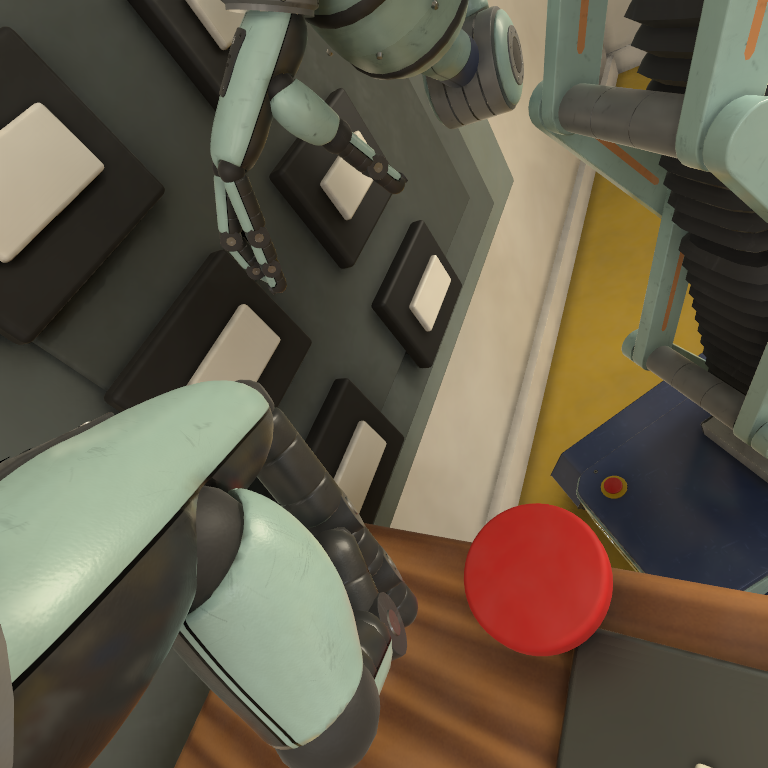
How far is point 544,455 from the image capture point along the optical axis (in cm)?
129.6

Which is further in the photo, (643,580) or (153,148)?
(153,148)

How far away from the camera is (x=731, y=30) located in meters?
0.322

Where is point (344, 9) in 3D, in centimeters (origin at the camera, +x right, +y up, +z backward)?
(-2.6, 24.9, -33.0)

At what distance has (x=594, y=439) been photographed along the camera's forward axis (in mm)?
1100

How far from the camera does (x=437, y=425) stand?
1.033 m

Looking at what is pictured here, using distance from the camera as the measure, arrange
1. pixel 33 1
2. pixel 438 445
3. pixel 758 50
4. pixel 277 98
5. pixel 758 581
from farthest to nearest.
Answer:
pixel 438 445 > pixel 758 581 > pixel 33 1 > pixel 758 50 > pixel 277 98

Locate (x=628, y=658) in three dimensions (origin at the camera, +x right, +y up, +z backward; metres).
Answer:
(0.137, -0.154, -0.279)

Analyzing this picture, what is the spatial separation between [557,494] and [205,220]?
103.4 centimetres

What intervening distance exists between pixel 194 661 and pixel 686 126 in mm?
447

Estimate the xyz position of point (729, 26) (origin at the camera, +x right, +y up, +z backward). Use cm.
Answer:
(22.3, 23.0, -32.0)

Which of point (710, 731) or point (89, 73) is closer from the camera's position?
point (710, 731)

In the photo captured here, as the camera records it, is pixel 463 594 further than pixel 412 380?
No

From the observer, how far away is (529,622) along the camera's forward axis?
28.5cm

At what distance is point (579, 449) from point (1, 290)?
1.057 metres

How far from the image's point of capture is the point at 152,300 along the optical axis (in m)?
0.445

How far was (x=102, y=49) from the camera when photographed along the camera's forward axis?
42.1 centimetres

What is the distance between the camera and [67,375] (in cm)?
39.7

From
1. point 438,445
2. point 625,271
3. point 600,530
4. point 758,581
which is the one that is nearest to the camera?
point 758,581

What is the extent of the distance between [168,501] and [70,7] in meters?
0.511

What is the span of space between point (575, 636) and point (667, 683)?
0.170 ft

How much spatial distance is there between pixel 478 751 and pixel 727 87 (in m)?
0.466

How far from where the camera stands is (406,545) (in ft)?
1.370
